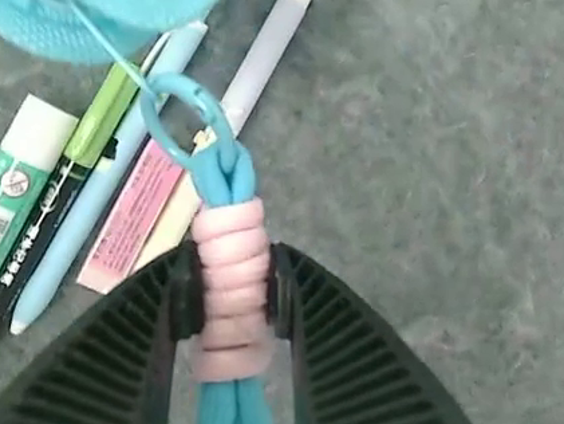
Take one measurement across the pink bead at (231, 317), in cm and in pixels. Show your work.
Physical span ≈ 3.6 cm
Edge pixels: (230, 207), (233, 379)
Span in pixels = √((233 − 230)² + (379 − 207)²) = 172 px
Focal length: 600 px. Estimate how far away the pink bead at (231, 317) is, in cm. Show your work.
Depth = focal length × physical span ÷ span in pixels = 600 × 3.6 ÷ 172 = 12.6 cm
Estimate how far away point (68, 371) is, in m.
0.093
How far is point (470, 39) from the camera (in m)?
0.262
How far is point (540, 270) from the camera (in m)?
0.274
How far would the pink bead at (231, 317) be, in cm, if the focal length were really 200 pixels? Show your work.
Depth = focal length × physical span ÷ span in pixels = 200 × 3.6 ÷ 172 = 4.2 cm
